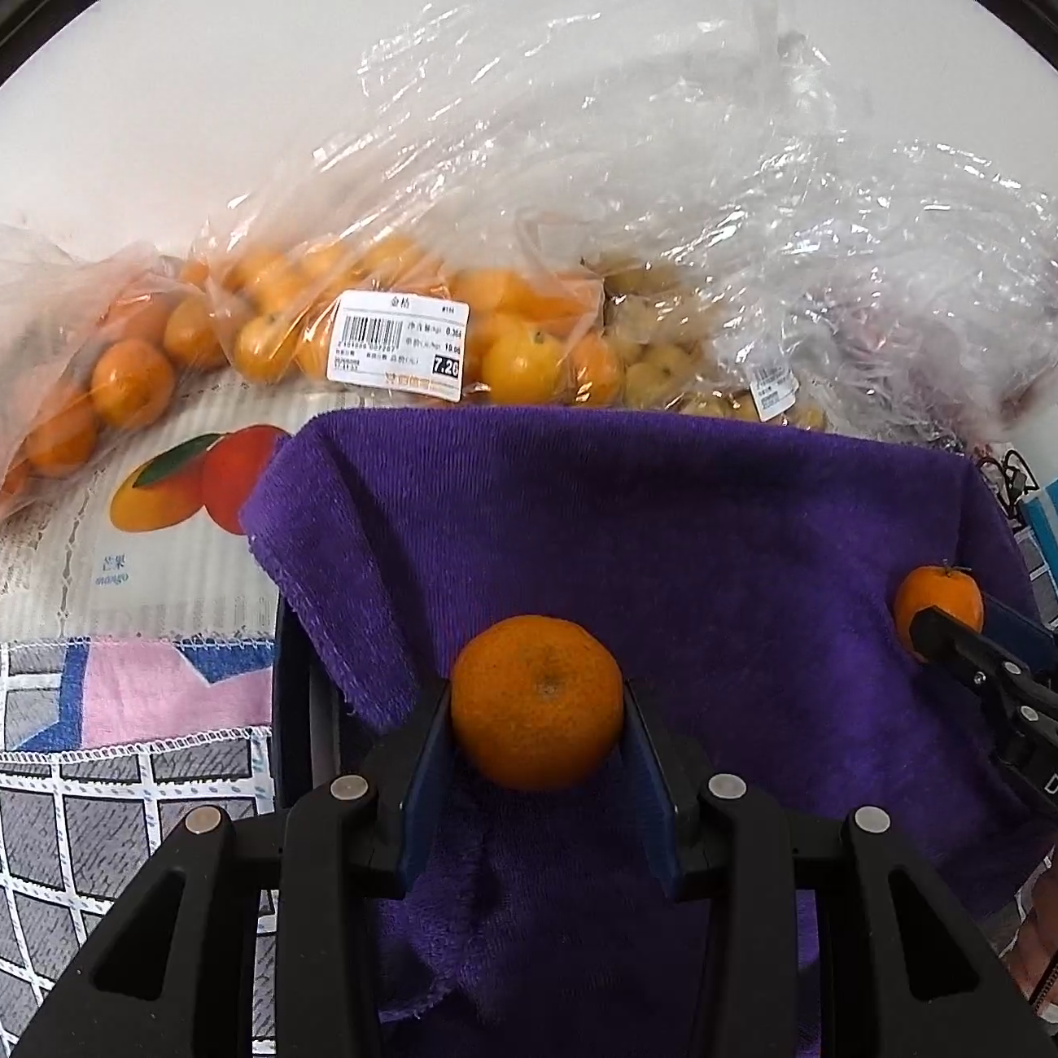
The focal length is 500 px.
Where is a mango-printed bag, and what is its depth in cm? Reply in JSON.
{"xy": [163, 504], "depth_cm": 14.6}
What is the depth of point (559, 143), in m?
0.140
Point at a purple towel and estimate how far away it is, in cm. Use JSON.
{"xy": [667, 521], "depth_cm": 17.1}
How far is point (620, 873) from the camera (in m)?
0.117
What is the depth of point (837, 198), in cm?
13.7
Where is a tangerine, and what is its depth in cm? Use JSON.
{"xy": [537, 700], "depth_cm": 9.7}
